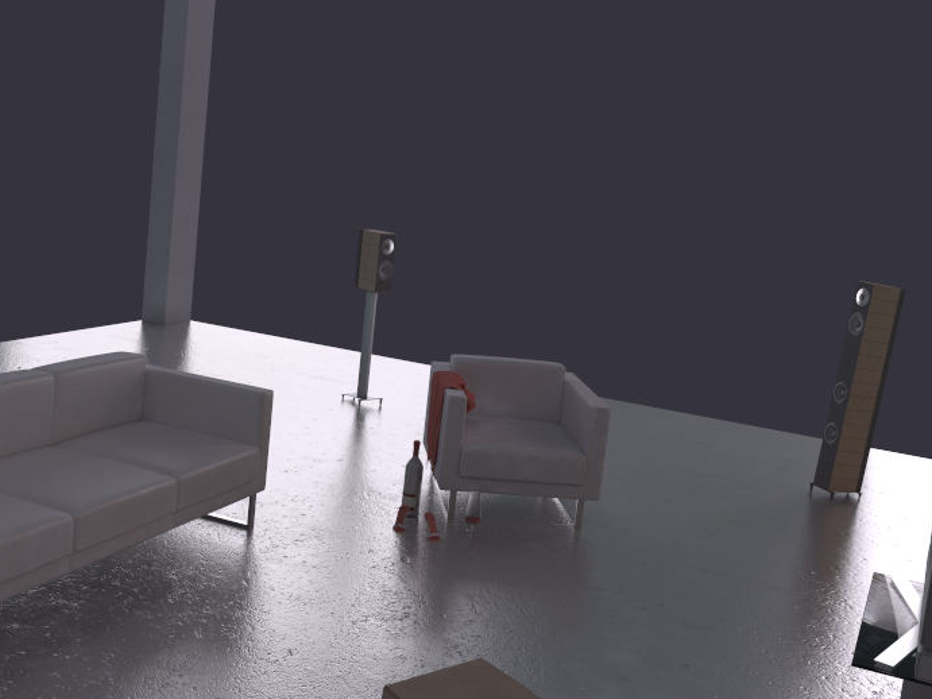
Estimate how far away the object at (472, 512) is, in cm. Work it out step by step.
Endpoints: (475, 491), (471, 534)
True span ≈ 23.8 cm
Span in pixels = √((475 - 471)² + (534 - 491)²) = 43 px
Focal length ≈ 1200 px
Distance = focal length × true span / span in pixels = 1200 × 23.8 / 43 = 664.2 cm
